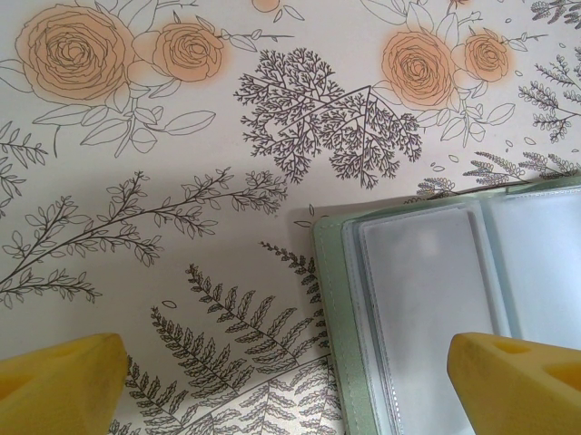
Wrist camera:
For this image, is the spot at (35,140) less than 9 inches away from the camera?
yes
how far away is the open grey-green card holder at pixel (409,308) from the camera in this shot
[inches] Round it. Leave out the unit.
5
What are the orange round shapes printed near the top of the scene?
They are drawings of roses with orange colouring.
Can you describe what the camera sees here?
A pale surface is printed with dark line drawings of leaves, ferns and branches, along with orange roses near the top. A green-edged item with clear plastic panels lies on it at the right. Two yellow gripper fingers reach in from the lower corners.
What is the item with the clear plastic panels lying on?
It is lying on a pale surface printed with flowers and leaves.
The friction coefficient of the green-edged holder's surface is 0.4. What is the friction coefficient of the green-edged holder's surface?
The friction coefficient of its surface is 0.4.
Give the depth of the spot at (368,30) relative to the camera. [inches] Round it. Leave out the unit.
6
